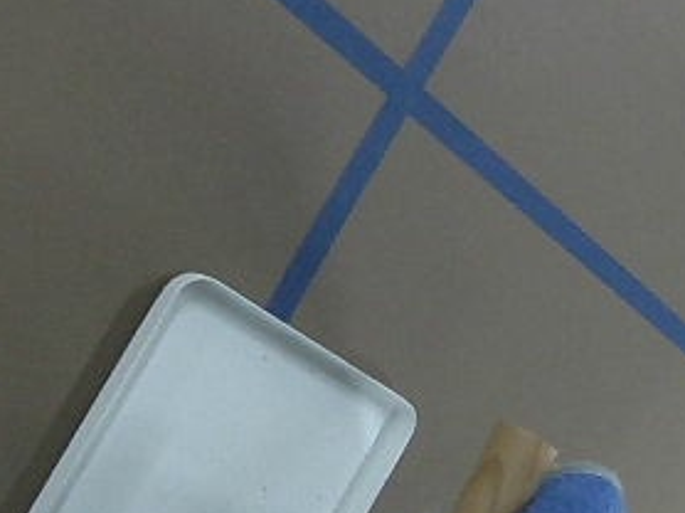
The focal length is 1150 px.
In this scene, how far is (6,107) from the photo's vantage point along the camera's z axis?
309 mm

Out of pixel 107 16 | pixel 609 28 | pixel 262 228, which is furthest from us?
pixel 609 28

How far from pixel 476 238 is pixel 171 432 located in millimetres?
128

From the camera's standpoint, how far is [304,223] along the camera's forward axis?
0.365 m

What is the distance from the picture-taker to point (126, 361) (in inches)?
13.13

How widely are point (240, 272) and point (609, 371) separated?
6.79 inches

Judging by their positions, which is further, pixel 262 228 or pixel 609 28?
pixel 609 28

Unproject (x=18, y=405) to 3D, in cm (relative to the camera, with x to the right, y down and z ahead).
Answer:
(-9.2, 4.2, 32.5)

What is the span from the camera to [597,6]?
412 mm

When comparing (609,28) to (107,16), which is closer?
(107,16)

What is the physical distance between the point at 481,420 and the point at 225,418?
4.25 inches

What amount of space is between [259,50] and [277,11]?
0.013 m

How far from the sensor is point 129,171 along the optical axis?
331 mm

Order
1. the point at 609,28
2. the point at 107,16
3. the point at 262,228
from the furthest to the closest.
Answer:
1. the point at 609,28
2. the point at 262,228
3. the point at 107,16

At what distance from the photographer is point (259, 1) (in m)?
0.343

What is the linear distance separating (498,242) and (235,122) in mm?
114

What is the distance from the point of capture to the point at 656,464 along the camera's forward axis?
476mm

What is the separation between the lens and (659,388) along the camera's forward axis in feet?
1.536

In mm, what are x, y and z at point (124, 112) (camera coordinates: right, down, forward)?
(-61, -40, 327)

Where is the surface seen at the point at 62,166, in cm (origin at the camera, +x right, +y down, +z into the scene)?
(-7.7, -2.5, 32.0)

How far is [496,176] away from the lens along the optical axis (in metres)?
0.403

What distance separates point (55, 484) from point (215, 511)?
0.055 meters
